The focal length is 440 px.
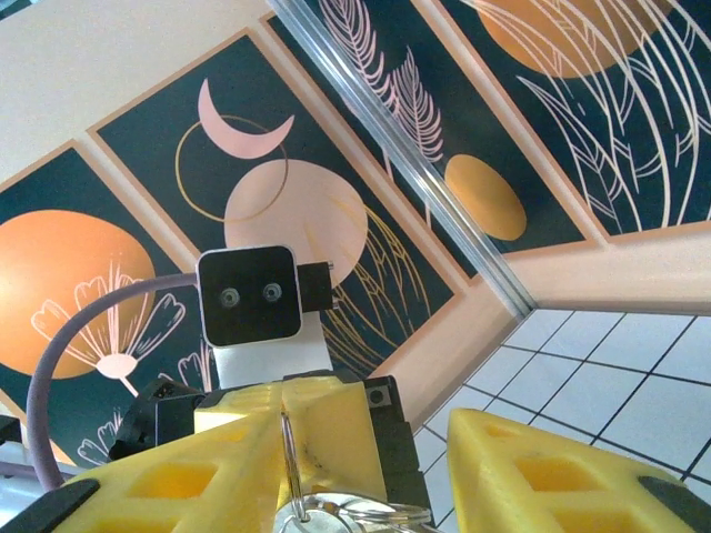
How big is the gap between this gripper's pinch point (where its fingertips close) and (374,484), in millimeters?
33

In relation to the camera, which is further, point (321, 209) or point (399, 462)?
point (321, 209)

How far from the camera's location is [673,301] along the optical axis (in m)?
0.57

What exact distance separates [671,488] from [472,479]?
2.8cm

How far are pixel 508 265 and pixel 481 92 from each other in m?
0.36

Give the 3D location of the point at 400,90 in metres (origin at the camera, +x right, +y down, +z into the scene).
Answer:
(0.075, -0.300, 0.727)

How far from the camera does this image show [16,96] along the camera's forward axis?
67.3 cm

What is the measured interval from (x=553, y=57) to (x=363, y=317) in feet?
1.62

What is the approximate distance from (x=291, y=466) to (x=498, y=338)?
2.575ft

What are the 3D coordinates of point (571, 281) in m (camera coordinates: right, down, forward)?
(0.355, 0.017, 0.715)

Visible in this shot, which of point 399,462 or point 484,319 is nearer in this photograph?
point 399,462

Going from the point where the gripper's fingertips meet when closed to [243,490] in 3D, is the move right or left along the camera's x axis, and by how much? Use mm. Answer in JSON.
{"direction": "left", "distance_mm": 19}

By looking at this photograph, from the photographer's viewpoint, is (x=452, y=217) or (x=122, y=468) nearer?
(x=122, y=468)

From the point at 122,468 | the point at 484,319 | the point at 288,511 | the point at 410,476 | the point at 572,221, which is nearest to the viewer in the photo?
the point at 122,468

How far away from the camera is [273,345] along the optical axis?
0.19m

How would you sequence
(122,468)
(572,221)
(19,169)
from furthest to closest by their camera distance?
(19,169), (572,221), (122,468)

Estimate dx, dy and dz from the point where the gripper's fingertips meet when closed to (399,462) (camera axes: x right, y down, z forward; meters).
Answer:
(0.016, 0.043, 0.085)

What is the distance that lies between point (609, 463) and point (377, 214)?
0.76 meters

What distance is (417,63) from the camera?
2.136ft

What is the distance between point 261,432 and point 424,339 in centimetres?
76.3

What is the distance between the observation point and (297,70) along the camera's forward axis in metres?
0.79

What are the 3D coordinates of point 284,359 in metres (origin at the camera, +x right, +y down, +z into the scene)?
(-0.031, 0.039, 0.194)

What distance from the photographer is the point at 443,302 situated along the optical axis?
836mm

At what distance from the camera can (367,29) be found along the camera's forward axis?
687 millimetres

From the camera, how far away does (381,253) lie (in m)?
0.81

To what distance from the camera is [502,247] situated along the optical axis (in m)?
0.81

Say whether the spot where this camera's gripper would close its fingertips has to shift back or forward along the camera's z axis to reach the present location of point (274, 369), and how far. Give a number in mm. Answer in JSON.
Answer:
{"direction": "forward", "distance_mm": 100}
